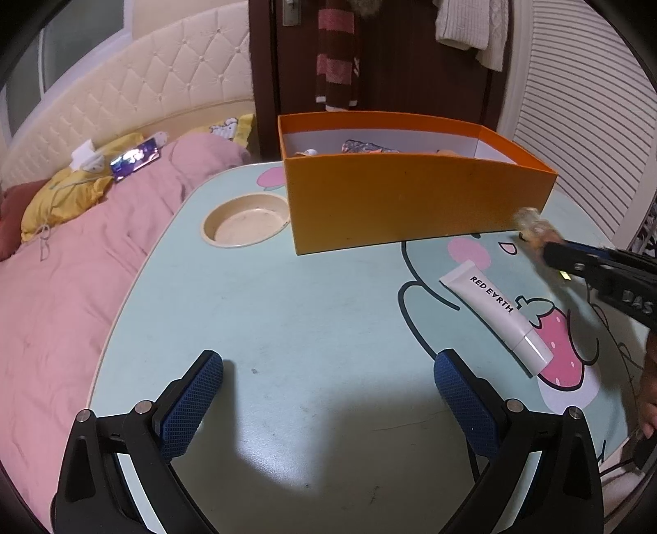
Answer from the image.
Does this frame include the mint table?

yes

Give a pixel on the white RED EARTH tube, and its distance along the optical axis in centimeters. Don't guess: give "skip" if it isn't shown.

(495,316), 11.3 centimetres

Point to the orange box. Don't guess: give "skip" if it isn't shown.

(410,201)

